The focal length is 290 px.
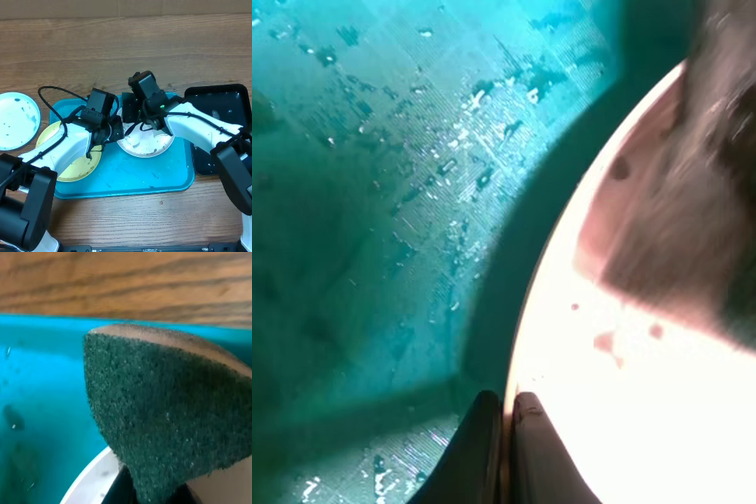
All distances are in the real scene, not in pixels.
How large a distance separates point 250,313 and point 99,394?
7.3 centimetres

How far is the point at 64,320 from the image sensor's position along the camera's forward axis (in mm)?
135

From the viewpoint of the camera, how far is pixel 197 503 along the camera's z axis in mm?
64

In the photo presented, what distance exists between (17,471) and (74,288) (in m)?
0.103

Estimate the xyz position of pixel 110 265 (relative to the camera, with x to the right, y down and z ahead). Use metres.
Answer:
(-0.008, -0.057, 0.143)

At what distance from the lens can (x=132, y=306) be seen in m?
0.136

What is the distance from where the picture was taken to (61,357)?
5.91 inches

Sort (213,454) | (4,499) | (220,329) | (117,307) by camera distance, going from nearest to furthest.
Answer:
(213,454), (220,329), (117,307), (4,499)

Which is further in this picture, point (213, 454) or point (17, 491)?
point (17, 491)

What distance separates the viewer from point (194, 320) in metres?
0.122

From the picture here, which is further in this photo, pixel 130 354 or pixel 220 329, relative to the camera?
pixel 220 329

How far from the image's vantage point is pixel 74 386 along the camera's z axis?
145 mm

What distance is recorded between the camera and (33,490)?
0.153 m

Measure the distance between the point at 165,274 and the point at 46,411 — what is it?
0.091 metres

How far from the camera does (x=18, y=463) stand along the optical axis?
0.521 ft

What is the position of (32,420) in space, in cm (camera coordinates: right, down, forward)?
(-5.0, 2.2, 15.7)

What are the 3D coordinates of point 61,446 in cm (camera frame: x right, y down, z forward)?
(-3.2, 3.4, 14.7)

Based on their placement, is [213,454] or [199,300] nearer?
[213,454]

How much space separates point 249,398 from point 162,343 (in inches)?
0.97

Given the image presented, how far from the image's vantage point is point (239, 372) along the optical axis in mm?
66

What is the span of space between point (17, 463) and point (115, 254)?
0.121m

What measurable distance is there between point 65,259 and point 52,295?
0.068 ft

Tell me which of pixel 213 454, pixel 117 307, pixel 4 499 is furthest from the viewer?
pixel 4 499
